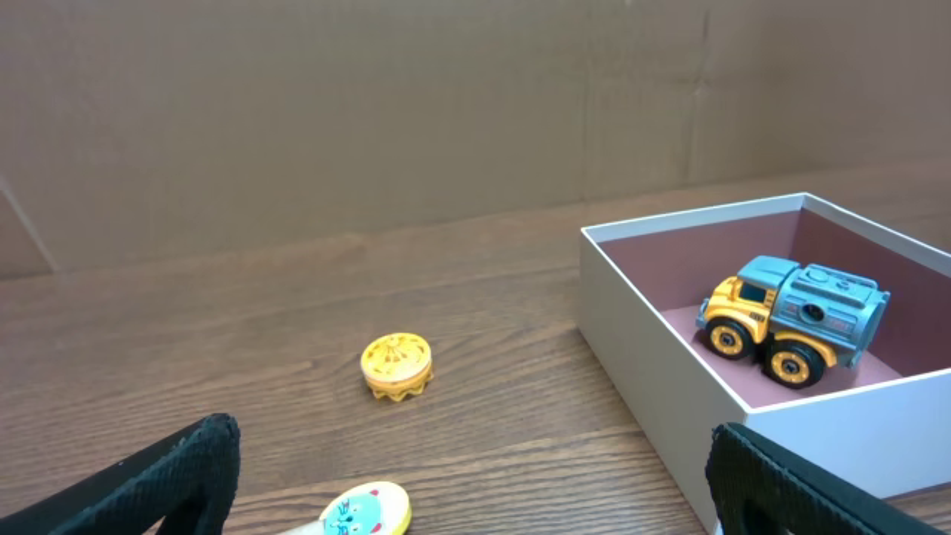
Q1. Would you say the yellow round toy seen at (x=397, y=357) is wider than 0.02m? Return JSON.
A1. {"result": true}

